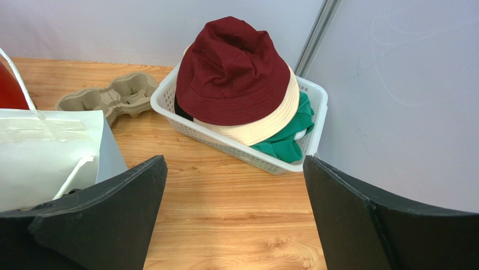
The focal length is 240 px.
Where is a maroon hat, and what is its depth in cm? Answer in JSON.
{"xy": [233, 72], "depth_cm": 41.8}
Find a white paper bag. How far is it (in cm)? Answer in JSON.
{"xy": [52, 140], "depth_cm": 28.7}
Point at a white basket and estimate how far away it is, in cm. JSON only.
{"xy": [261, 160], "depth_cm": 49.0}
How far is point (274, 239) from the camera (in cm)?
46.8
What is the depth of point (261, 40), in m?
0.464
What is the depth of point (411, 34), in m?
0.375
